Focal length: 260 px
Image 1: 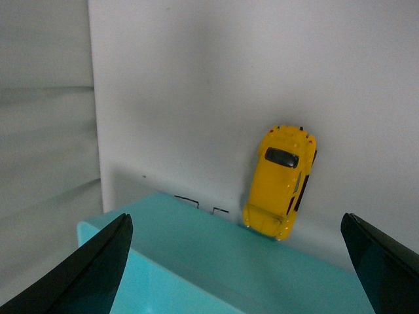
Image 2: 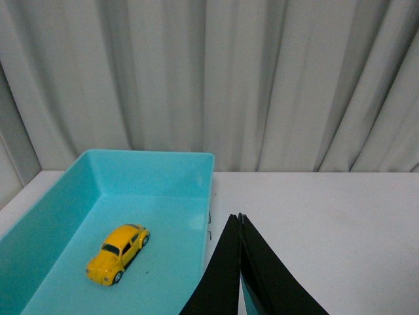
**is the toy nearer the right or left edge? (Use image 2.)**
left

